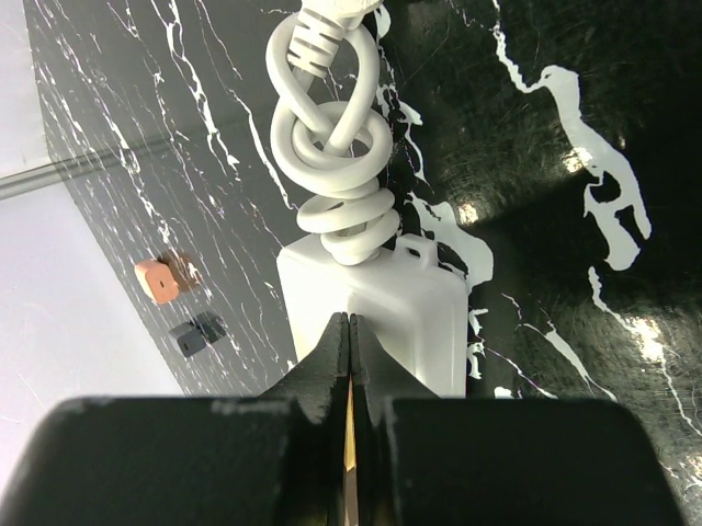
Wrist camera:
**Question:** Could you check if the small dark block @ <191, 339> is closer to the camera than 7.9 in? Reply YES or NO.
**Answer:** NO

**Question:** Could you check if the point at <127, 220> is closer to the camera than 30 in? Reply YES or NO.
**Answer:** YES

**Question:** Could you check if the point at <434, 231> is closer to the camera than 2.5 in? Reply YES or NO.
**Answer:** NO

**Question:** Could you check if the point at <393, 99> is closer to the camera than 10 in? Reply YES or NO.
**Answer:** YES

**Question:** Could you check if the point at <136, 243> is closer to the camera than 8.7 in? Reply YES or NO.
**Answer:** NO

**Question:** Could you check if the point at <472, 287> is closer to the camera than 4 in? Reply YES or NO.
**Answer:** NO

